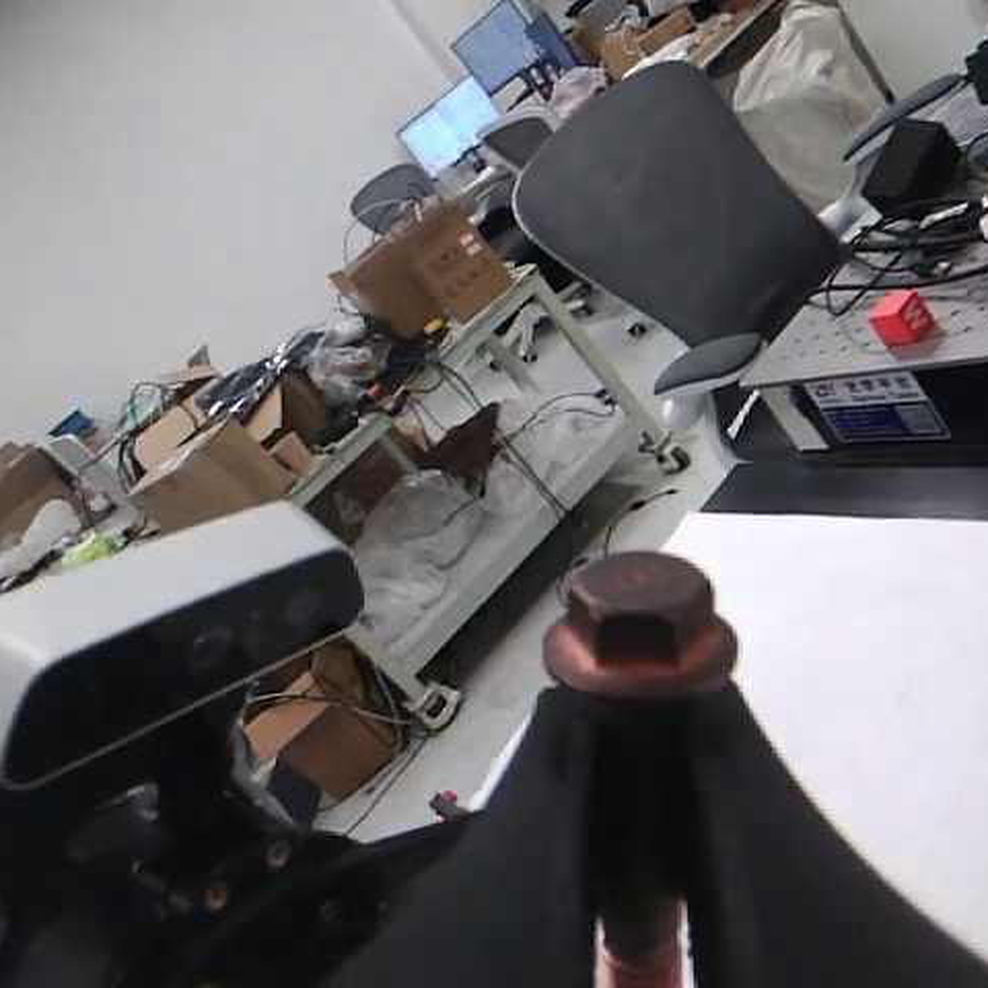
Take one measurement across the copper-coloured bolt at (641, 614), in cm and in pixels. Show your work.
Actual size: about 1.5 cm
Endpoints: (641, 554), (641, 698)
Size in pixels = 698 - 554 = 144 px
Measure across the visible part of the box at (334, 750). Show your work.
Actual size: about 25.6 cm
Endpoints: (271, 708), (372, 775)
Size in pixels = sqrt((372 - 271)^2 + (775 - 708)^2) = 121 px
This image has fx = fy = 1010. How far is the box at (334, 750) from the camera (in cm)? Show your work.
Distance = focal length * actual size / size in pixels = 1010 * 25.6 / 121 = 213.7 cm
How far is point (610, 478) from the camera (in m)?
2.498
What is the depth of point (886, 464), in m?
0.753
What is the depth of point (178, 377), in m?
2.663
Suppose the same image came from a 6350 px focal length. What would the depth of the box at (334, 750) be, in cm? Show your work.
Distance = focal length * actual size / size in pixels = 6350 * 25.6 / 121 = 1343.5 cm
